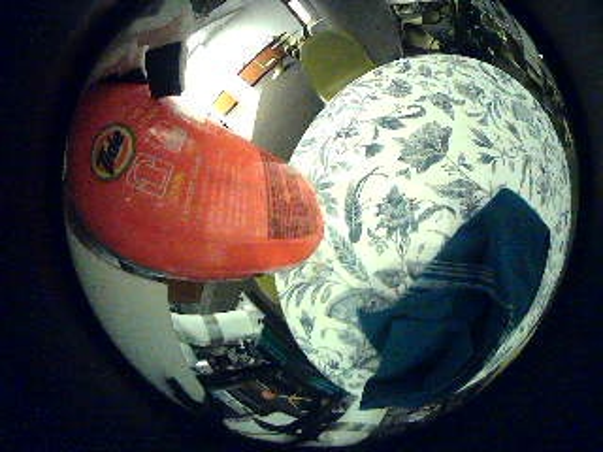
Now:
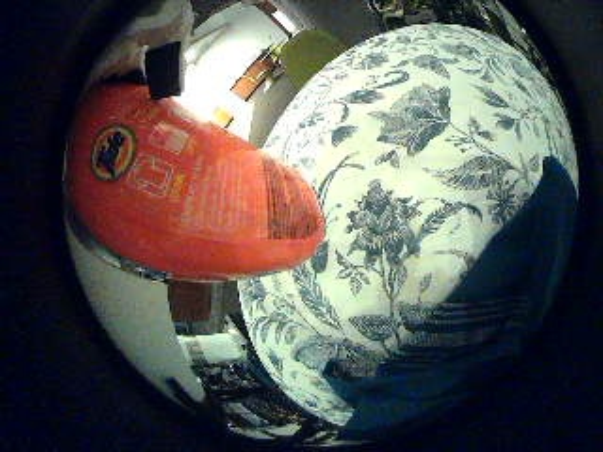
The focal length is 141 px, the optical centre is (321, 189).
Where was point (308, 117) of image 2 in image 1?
[344, 129]
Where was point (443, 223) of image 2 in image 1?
[432, 215]
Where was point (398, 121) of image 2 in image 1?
[412, 148]
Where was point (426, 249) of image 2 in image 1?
[422, 229]
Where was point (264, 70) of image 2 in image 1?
[275, 58]
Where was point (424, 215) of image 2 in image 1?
[422, 209]
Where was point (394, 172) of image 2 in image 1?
[407, 182]
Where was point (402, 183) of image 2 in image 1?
[411, 189]
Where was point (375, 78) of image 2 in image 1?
[400, 107]
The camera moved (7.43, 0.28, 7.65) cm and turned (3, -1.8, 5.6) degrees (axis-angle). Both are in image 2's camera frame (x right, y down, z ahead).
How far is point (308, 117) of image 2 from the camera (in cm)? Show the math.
In image 1: (344, 129)
Lens distortion: small
Corrected for the turn = (344, 129) rotated by (-3, 1.8, -5.6) degrees = (343, 135)
Disparity in x = 343 - 308 = 35 px
Pixels from centre = 343 - 321 = 22 px
Depth = (focal length * move right - pixels from centre * move ahead) / disparity = (141 * 7.43 - 22 * 7.65) / 35 = (1047.63 - 168.3) / 35 = 879.33 / 35 = 25.1 cm
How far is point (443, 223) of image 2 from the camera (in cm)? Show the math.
In image 1: (432, 215)
Lens distortion: too large to triangulate
Depth by eye: about 9.4 cm
